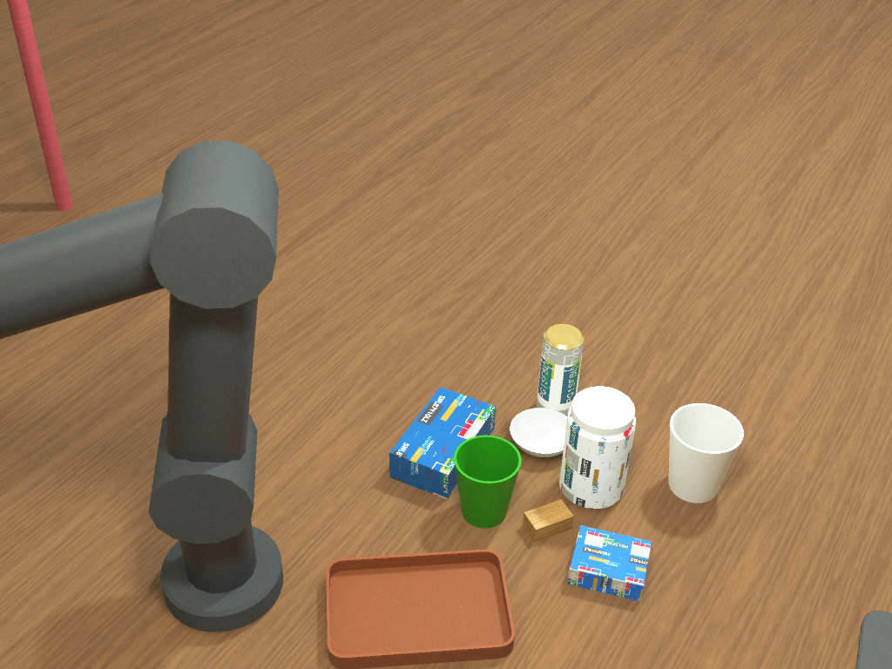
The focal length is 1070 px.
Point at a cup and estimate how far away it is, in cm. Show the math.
Position in the image: (487, 466)
Endpoints: (484, 436), (497, 525)
Size in pixels = √((497 − 484)² + (525 − 436)²) = 90 px
True size ≈ 11.0 cm
Depth = focal length × true size ÷ size in pixels = 1070 × 11.0 ÷ 90 = 130.8 cm
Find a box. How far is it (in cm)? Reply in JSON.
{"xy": [439, 441], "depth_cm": 136.8}
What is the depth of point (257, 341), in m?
1.59
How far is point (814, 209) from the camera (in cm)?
191.7
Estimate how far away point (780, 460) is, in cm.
142.0
